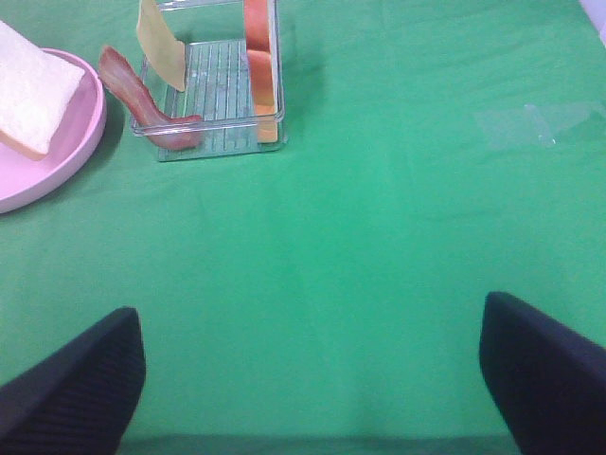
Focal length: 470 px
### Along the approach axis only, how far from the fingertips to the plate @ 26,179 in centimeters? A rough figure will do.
approx. 32 cm

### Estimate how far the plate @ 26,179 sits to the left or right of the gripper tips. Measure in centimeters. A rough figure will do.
24 cm left

